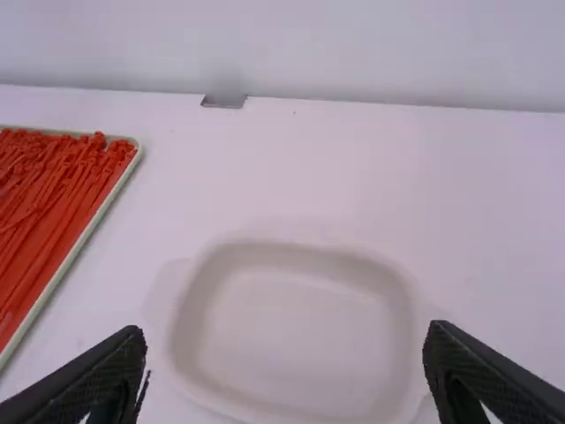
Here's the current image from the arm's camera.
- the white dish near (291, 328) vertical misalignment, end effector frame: 6 in down
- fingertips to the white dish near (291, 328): 8 in
